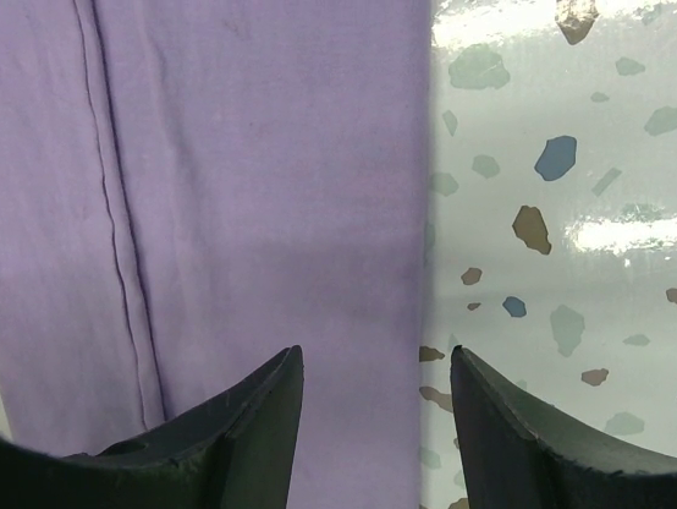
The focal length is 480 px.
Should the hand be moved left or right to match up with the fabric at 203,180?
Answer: left
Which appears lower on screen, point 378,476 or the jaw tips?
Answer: point 378,476
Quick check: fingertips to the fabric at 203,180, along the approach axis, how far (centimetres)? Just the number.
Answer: 8.5
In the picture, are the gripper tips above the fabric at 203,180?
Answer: no
